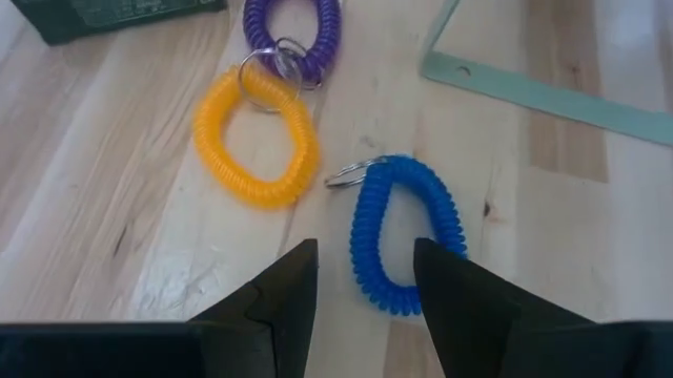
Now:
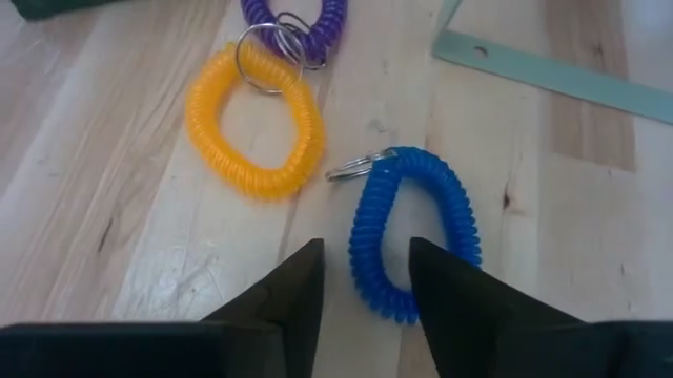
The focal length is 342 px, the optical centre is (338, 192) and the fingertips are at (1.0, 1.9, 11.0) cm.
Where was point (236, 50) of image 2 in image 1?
[238, 73]
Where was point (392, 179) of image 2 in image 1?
[385, 184]
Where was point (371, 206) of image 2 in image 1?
[367, 209]
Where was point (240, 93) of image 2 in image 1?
[242, 112]
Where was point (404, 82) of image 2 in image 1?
[393, 100]
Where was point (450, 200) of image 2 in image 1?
[438, 203]
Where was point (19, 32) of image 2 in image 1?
[41, 56]
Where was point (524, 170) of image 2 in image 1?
[503, 182]
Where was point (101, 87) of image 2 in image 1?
[116, 105]
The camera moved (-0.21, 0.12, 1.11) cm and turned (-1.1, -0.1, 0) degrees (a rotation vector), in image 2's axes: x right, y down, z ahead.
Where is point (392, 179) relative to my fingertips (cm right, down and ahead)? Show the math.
In image 1: (385, 184)
Lens distortion: small, but the shift is too small to rely on once the turn is undone
Depth ≈ 11.1 cm
Right of the camera = (x - centre x) × depth / focal length = (392 - 338) × 11.1 / 342 = 1.8 cm
Down from the camera = (y - centre y) × depth / focal length = (179 - 192) × 11.1 / 342 = -0.4 cm
Offset = (right, down, depth) - fingertips = (1.8, -0.4, 11.1) - (1.0, 1.9, 11.0) = (0.8, -2.3, 0.1) cm
Between the fingers? no
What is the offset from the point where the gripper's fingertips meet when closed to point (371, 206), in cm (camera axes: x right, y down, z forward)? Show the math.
In image 1: (367, 209)
Lens distortion: small
With the camera's turn undone = (367, 209) rotated by (1.1, 0.1, 0) degrees = (368, 202)
Shift in y = 202 - 206 = -4 px, too small to triangulate
Depth ≈ 10.8 cm
Right of the camera = (x - centre x) × depth / focal length = (371 - 338) × 10.8 / 342 = 1.0 cm
Down from the camera = (y - centre y) × depth / focal length = (206 - 192) × 10.8 / 342 = 0.4 cm
Offset = (right, down, depth) - fingertips = (1.0, 0.4, 10.8) - (1.0, 1.9, 11.0) = (0.0, -1.5, -0.2) cm
Between the fingers? maybe
